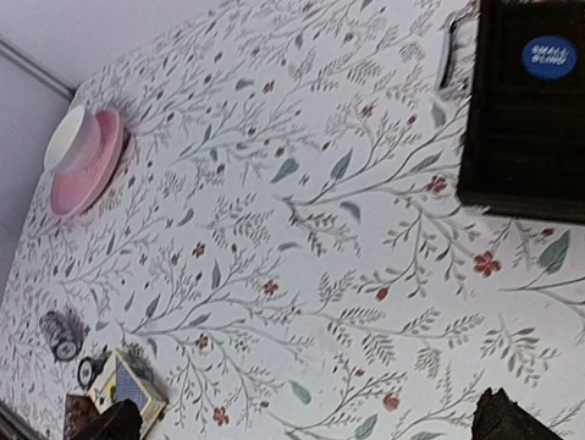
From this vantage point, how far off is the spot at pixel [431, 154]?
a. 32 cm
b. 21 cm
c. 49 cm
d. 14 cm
a
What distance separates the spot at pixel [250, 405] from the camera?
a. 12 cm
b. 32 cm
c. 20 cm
b
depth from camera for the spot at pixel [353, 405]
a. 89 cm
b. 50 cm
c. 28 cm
c
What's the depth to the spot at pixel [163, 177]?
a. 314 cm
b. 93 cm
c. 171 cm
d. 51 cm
d
